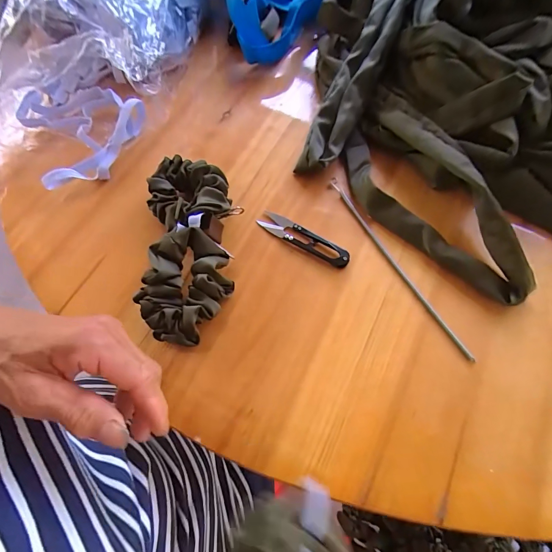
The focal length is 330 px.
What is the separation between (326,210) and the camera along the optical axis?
35.1cm

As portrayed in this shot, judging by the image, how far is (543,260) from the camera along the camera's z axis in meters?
0.30

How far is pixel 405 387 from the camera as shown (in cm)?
26.6

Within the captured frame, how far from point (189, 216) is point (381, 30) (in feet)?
0.99

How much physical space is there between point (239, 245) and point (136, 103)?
9.37 inches

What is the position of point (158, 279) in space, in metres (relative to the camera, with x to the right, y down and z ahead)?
(-0.099, 0.003, 0.277)

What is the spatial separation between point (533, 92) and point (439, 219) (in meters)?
0.14

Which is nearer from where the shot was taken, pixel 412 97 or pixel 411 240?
pixel 411 240

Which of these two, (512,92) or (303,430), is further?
(512,92)

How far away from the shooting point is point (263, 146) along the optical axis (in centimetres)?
40.4

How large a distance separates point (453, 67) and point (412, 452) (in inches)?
14.10

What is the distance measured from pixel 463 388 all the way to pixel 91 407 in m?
0.27

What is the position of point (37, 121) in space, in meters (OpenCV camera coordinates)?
(-0.304, -0.196, 0.426)

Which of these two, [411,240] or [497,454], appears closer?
[497,454]

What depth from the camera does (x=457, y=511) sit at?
0.736 ft

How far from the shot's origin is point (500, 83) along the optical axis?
30.4 centimetres

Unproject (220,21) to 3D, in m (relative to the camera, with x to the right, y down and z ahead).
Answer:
(-0.087, -0.400, 0.528)

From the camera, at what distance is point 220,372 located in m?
0.28

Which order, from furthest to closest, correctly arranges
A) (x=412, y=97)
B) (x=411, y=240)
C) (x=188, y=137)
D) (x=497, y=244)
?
(x=188, y=137)
(x=412, y=97)
(x=411, y=240)
(x=497, y=244)

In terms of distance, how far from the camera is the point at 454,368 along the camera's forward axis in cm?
26.8

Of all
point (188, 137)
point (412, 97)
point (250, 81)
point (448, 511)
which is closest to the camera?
point (448, 511)

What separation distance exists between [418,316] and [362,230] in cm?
10.3

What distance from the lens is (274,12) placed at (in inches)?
19.11
